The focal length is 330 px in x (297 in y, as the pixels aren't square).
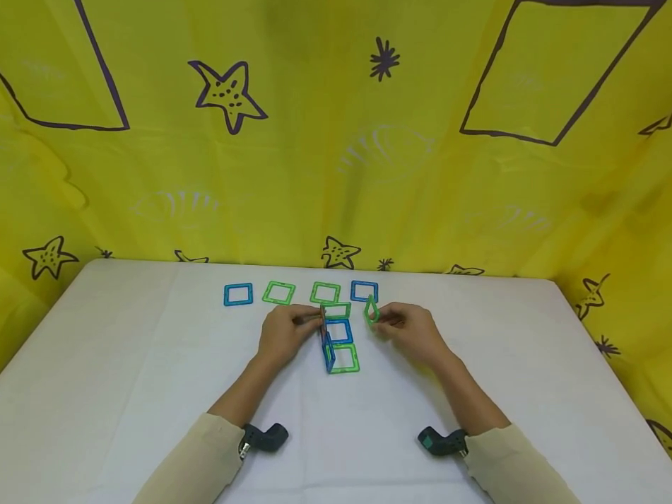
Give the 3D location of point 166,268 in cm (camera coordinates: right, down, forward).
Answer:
(-36.2, 3.9, 69.2)

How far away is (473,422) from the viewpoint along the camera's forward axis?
0.434 metres

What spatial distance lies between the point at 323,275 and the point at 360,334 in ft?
0.540

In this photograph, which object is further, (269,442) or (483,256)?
(483,256)

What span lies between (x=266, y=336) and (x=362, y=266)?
269mm

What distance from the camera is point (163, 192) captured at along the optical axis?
54.9 centimetres

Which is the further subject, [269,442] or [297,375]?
[297,375]

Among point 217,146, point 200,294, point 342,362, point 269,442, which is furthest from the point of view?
point 200,294

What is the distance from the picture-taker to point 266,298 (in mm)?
643

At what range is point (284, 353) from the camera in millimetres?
512

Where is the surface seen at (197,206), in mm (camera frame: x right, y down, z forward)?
(-250, -91, 588)

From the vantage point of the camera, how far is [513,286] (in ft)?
2.354

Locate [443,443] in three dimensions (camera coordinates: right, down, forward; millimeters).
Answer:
(140, 279, 446)

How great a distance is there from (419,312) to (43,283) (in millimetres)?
692

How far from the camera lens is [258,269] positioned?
0.706m

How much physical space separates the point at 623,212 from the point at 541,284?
0.678 ft

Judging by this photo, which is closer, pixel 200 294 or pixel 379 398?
pixel 379 398

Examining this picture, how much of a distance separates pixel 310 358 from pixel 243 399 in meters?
0.134

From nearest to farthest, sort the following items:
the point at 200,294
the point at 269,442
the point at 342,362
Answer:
1. the point at 269,442
2. the point at 342,362
3. the point at 200,294

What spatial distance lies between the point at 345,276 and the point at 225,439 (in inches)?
15.64

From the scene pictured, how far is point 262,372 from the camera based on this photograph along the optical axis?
0.482 m

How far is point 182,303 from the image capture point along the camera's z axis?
621 mm

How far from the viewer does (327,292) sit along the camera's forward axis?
667 mm
